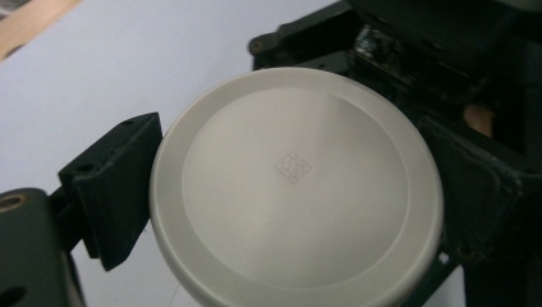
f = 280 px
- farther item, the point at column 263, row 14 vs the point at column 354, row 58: point at column 263, row 14
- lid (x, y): column 294, row 186
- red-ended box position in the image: Not in this picture.
